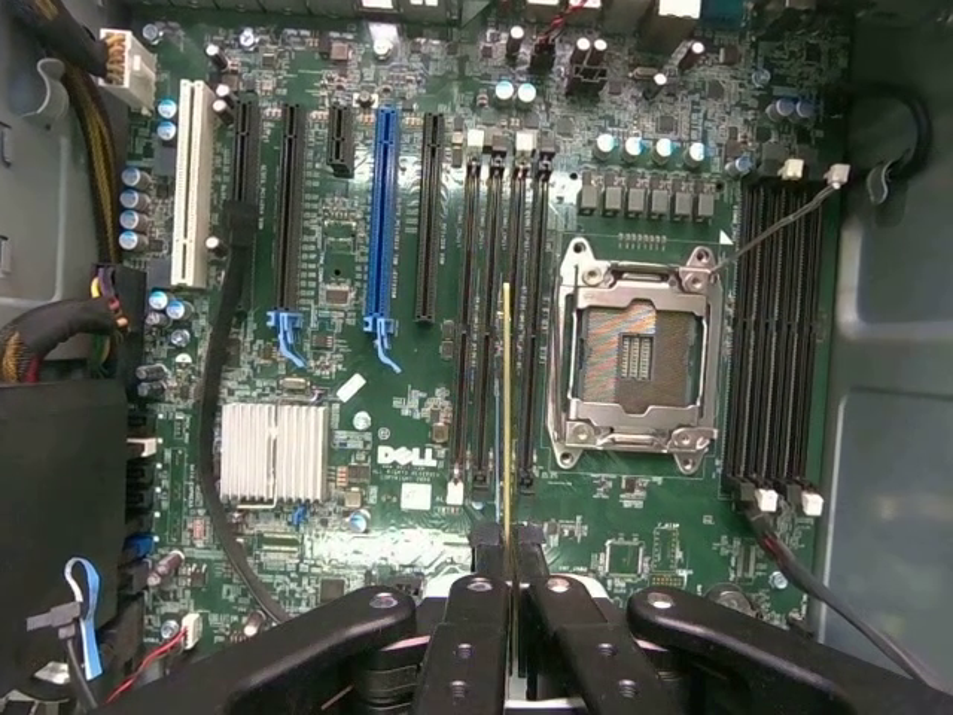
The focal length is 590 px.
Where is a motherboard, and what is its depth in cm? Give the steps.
Position in the image: (484, 276)
Endpoints: (149, 328), (829, 319)
Apparent size = √((829 − 149)² + (328 − 319)²) = 680 px
Real size ≈ 30.7 cm
Distance = focal length × real size / apparent size = 590 × 30.7 / 680 = 26.6 cm
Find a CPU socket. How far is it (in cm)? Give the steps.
Position in the image: (636, 326)
Endpoints: (630, 450), (639, 263)
Apparent size = √((639 − 630)² + (450 − 263)²) = 187 px
Real size ≈ 8.4 cm
Distance = focal length × real size / apparent size = 590 × 8.4 / 187 = 26.5 cm
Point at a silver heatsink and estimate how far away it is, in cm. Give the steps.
Position in the image: (273, 443)
Endpoints: (222, 451), (326, 455)
Apparent size = √((326 − 222)² + (455 − 451)²) = 104 px
Real size ≈ 4.5 cm
Distance = focal length × real size / apparent size = 590 × 4.5 / 104 = 25.5 cm
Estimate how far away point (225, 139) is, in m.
0.258
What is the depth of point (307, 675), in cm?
8.6
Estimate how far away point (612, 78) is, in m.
0.262
